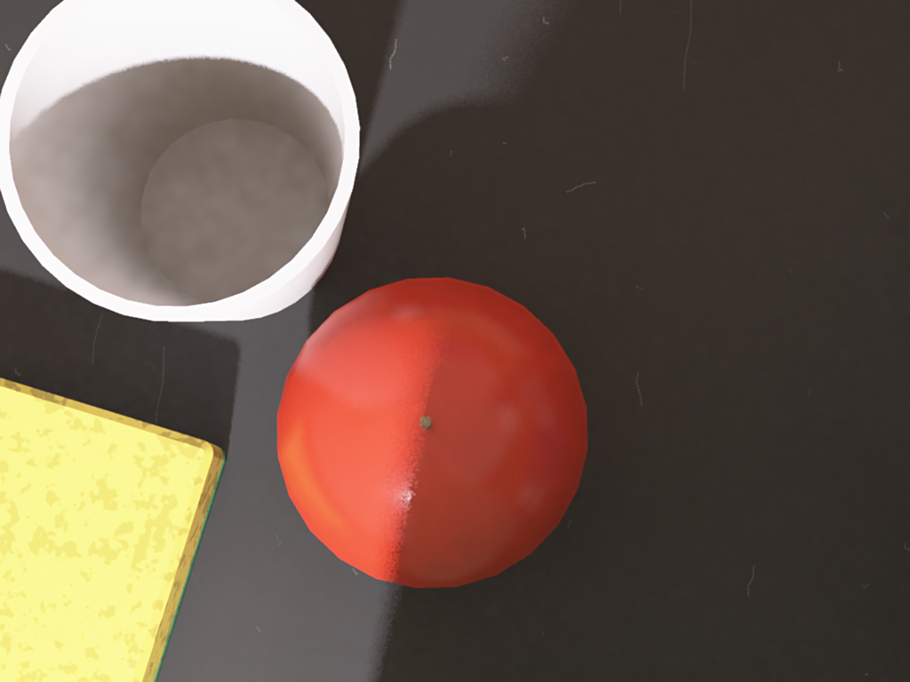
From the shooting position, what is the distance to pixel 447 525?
1.880ft

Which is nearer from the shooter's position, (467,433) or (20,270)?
(467,433)

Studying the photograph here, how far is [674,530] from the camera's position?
0.63 m

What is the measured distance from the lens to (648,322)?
638 mm

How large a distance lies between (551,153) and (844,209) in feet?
0.25

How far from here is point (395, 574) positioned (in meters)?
0.59

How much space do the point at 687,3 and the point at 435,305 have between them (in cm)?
11.8

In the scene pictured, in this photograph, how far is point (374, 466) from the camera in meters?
0.57

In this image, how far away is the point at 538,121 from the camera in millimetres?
644

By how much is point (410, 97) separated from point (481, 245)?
0.04 metres

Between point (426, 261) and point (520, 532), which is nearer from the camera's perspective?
point (520, 532)

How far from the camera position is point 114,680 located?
602 millimetres

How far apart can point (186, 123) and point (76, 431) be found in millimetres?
84

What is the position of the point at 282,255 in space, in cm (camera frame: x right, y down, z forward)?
(-4.3, -2.2, 63.8)

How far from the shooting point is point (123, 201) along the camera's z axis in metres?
0.62

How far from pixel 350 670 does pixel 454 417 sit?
3.69 inches

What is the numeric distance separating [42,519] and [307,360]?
7.7cm

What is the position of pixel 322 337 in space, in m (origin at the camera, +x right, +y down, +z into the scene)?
(-0.031, -0.001, 0.590)

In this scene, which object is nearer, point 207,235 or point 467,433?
point 467,433

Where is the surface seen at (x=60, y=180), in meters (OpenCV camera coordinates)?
(-0.088, -0.036, 0.570)

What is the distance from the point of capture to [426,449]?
1.866ft
